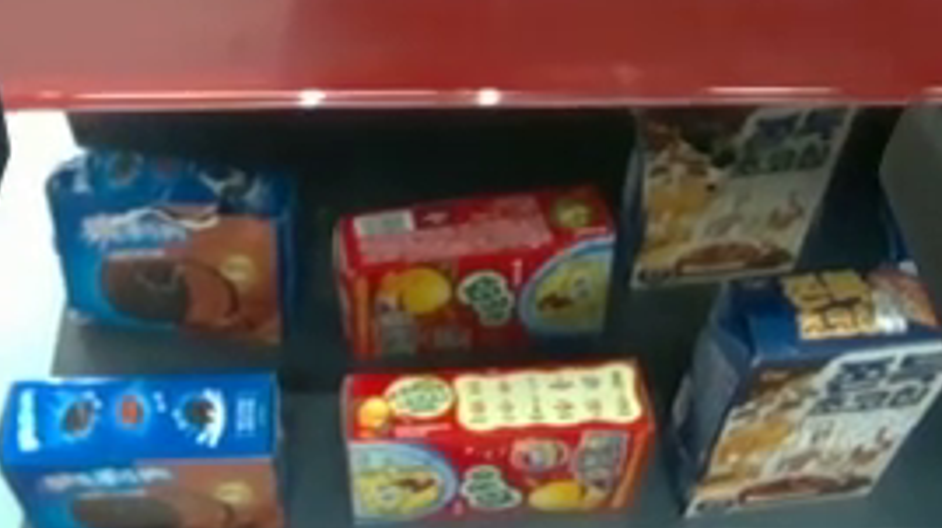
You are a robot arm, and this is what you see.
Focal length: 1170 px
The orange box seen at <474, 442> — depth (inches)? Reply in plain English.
The z-distance from the camera to the orange box seen at <474, 442> is 22.3 inches.

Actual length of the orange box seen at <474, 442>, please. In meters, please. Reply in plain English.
The physical length of the orange box seen at <474, 442> comes to roughly 0.146 meters.

